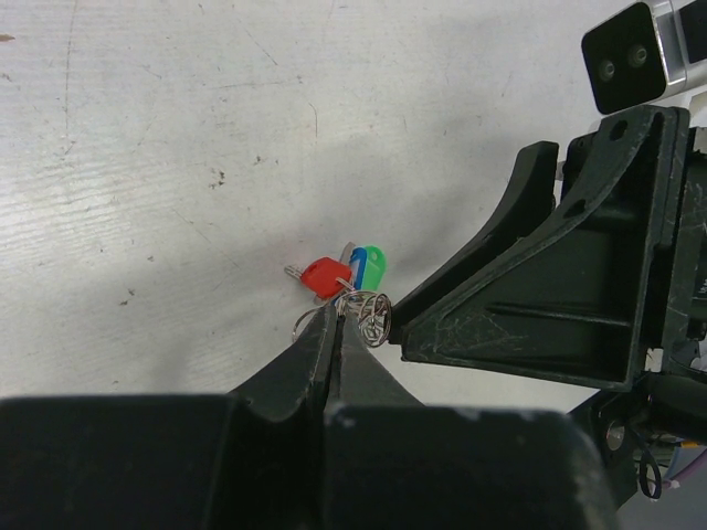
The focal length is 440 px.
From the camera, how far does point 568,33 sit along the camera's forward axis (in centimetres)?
38.4

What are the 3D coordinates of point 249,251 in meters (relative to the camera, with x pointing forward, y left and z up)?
(0.251, 0.059, 0.011)

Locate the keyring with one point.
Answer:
(376, 315)

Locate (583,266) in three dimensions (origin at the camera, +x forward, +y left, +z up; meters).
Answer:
(0.154, -0.083, 0.001)

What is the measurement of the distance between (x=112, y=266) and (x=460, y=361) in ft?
0.573

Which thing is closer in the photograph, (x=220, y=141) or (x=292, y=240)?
(x=220, y=141)

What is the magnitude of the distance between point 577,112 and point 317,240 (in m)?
0.285

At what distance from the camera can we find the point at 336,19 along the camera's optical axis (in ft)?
0.898

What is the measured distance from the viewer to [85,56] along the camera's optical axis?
0.210 meters

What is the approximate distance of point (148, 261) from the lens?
0.226 metres

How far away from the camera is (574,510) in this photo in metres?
0.029

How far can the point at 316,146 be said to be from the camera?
27.0cm

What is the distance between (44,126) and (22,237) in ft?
0.176

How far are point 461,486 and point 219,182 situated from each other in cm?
23.6

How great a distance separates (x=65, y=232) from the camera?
208 mm

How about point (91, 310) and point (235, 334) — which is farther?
point (235, 334)

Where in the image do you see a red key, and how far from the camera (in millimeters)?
[326,277], 250 millimeters

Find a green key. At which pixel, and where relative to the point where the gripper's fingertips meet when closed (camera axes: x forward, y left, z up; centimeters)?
[375, 266], offset (11.8, -2.0, 1.9)

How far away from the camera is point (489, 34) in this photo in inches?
13.31

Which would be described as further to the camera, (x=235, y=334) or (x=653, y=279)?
(x=235, y=334)
